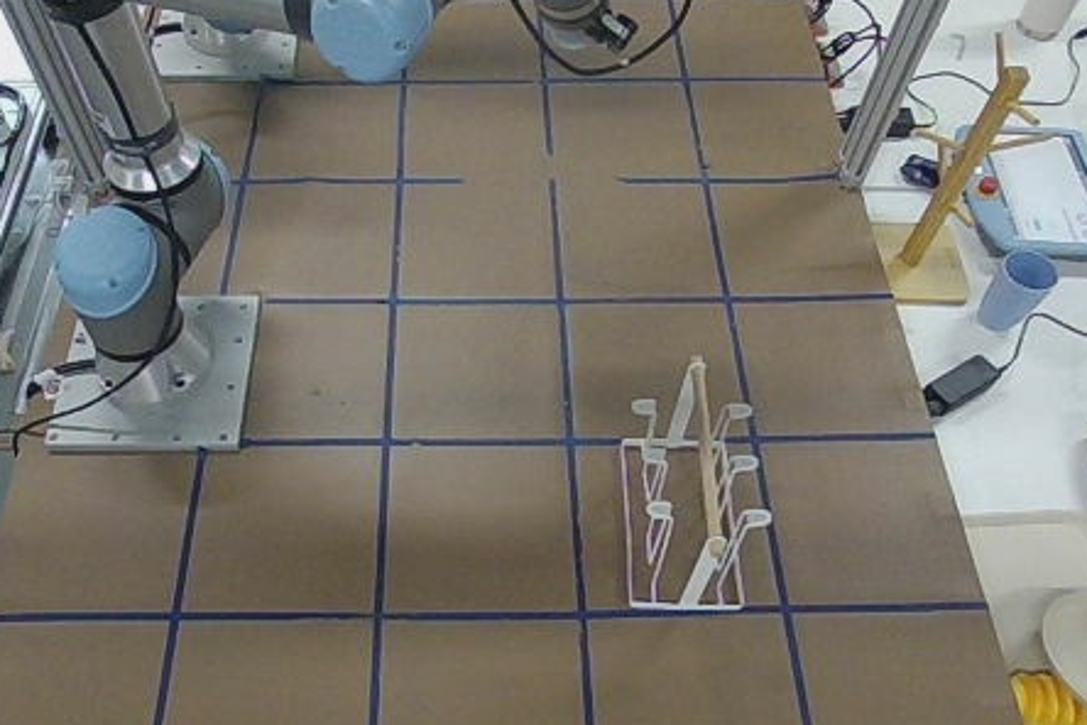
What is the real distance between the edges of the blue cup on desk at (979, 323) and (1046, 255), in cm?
12.5
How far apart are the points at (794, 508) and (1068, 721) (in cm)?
38.3
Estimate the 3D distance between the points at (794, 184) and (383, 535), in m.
0.859
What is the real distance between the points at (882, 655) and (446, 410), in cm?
60.8
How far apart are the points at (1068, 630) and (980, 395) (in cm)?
36.4
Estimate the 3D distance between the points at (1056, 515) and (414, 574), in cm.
85.6
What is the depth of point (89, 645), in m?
1.048
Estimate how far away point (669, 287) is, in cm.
130.7
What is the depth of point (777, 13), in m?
1.629
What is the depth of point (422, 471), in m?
1.158
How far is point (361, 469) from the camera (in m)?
1.160
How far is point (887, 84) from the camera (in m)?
1.257
